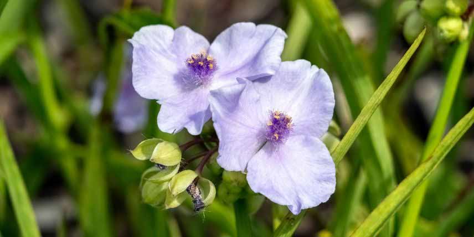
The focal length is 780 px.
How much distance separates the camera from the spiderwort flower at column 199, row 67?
Around 19.0 centimeters
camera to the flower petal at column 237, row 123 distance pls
Around 17.7 centimeters
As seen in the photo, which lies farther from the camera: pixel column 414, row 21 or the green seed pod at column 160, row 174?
Pixel column 414, row 21
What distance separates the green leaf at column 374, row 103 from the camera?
Around 17.8 centimeters
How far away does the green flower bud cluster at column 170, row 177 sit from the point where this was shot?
Around 17.7 centimeters
